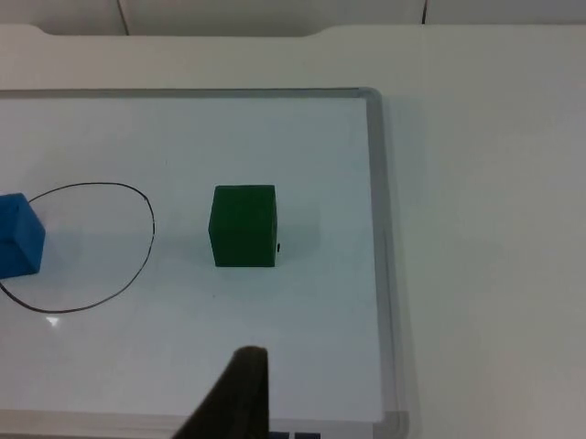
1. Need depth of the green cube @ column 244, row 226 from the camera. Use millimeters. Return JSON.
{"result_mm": 421}
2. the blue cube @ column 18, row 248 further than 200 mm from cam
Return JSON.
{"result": true}
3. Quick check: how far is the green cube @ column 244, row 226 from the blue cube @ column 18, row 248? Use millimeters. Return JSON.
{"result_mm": 175}
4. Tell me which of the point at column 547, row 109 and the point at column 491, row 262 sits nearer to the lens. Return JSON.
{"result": "point at column 491, row 262"}
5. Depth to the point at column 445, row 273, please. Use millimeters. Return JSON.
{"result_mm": 452}
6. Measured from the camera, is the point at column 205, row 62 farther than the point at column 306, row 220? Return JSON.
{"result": true}
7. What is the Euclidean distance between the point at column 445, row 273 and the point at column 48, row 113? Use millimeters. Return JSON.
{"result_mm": 450}
